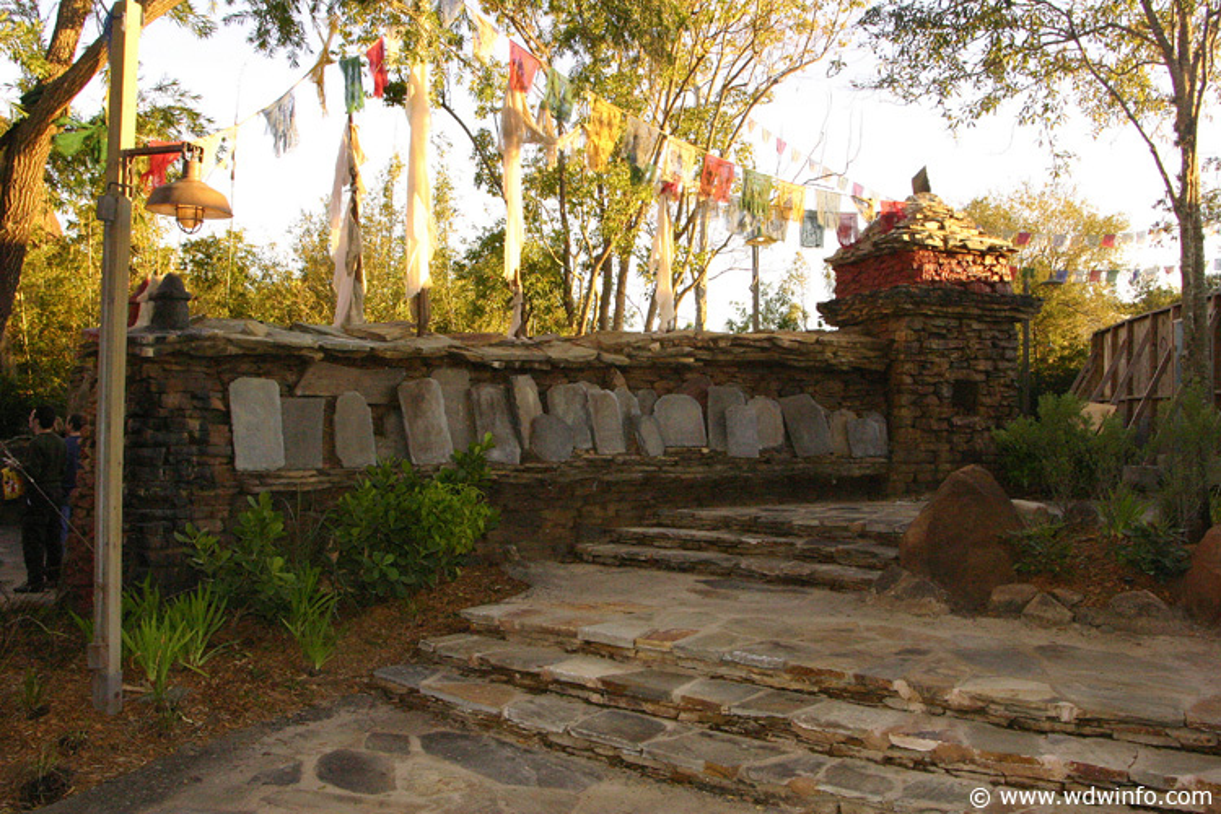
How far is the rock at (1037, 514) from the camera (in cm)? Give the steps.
Endpoints: (1015, 509), (1063, 515)
Physical span ≈ 28.5 cm
Span in pixels = √((1063 − 1015)² + (515 − 509)²) = 48 px
Focal length ≈ 860 px
Distance from the camera = focal length × physical span ÷ span in pixels = 860 × 28.5 ÷ 48 = 510.6 cm
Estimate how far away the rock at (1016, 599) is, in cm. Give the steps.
Endpoints: (990, 594), (1038, 593)
Physical span ≈ 25.2 cm
Span in pixels = √((1038 − 990)² + (594 − 593)²) = 48 px
Distance from the camera = focal length × physical span ÷ span in pixels = 860 × 25.2 ÷ 48 = 451.5 cm
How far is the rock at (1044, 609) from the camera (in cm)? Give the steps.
Endpoints: (1028, 602), (1072, 621)
Physical span ≈ 24.3 cm
Span in pixels = √((1072 − 1028)² + (621 − 602)²) = 48 px
Distance from the camera = focal length × physical span ÷ span in pixels = 860 × 24.3 ÷ 48 = 435.4 cm
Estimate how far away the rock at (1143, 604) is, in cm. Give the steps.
Endpoints: (1106, 608), (1171, 610)
Physical span ≈ 32.3 cm
Span in pixels = √((1171 − 1106)² + (610 − 608)²) = 65 px
Distance from the camera = focal length × physical span ÷ span in pixels = 860 × 32.3 ÷ 65 = 427.4 cm
